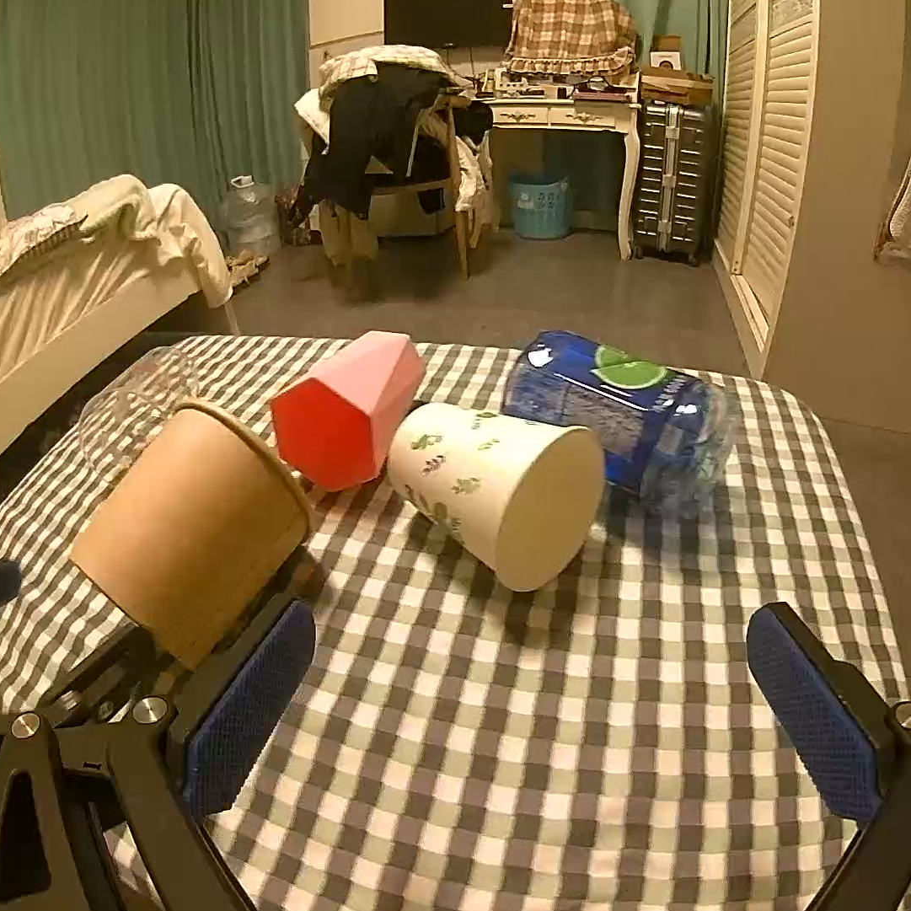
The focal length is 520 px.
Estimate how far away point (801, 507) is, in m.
0.259
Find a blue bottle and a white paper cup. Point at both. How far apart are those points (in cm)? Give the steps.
Blue bottle: at (661, 423), depth ≈ 21.8 cm
White paper cup: at (517, 488), depth ≈ 18.3 cm
Offset in the image plane ≈ 6.6 cm
Depth offset = 21.8 - 18.3 = 3.5 cm
Straight-line distance = √(offset in the image plane² + depth offset²) = √(6.6² + 3.5²) = 7.5 cm
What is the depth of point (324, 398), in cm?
23.4
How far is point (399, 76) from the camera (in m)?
1.241
